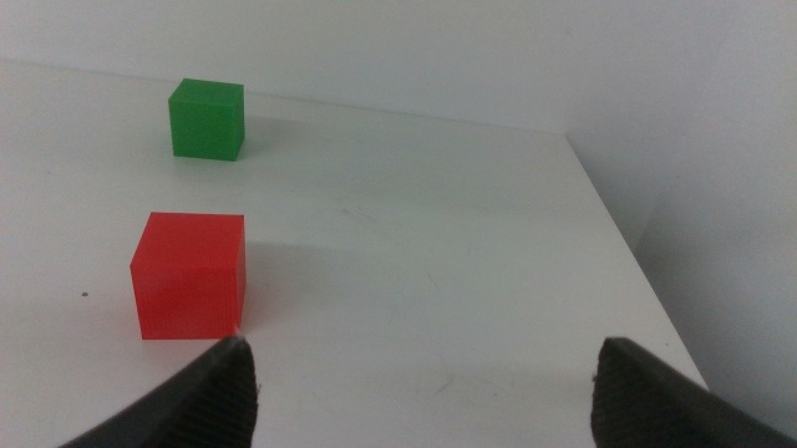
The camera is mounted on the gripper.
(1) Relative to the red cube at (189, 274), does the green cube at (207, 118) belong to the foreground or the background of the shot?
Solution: The background.
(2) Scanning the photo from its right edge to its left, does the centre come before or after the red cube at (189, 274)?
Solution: Before.
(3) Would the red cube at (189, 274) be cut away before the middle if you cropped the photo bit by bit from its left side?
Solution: Yes.
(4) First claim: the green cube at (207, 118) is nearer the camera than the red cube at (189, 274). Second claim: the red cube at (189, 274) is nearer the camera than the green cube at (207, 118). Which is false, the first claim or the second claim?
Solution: The first claim.
